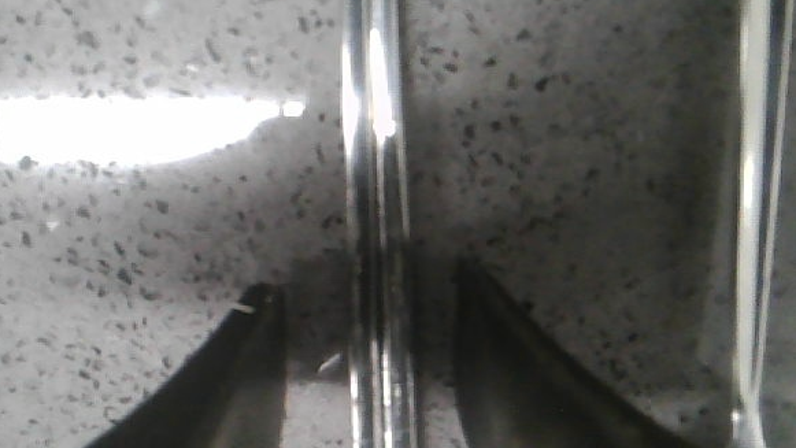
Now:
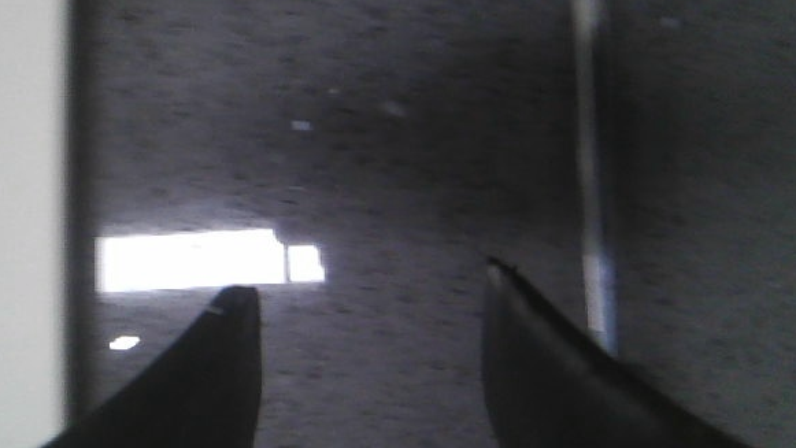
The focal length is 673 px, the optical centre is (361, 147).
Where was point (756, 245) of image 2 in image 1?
out of view
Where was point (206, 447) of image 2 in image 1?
on the gripper
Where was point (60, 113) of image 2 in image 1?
out of view
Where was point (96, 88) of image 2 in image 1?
out of view
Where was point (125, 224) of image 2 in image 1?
out of view
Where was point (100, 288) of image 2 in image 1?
out of view
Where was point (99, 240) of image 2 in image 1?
out of view
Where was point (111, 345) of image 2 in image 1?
out of view
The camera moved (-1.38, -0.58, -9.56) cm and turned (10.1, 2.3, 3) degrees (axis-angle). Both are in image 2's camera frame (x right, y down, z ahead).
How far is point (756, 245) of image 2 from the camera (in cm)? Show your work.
In image 1: out of view, so can't triangulate
Depth ≈ 21.4 cm
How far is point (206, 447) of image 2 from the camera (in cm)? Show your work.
In image 1: it moves with the camera, so can't triangulate
Depth ≈ 8.1 cm
